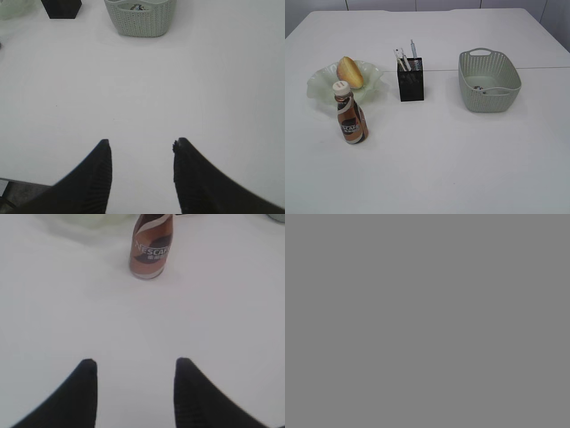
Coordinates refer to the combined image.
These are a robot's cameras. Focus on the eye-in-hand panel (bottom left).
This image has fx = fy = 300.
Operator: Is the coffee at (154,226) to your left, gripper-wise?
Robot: no
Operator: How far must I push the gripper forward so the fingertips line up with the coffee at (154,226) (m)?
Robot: The coffee at (154,226) lies ahead of the gripper tips, along the gripper axis, by 0.312 m.
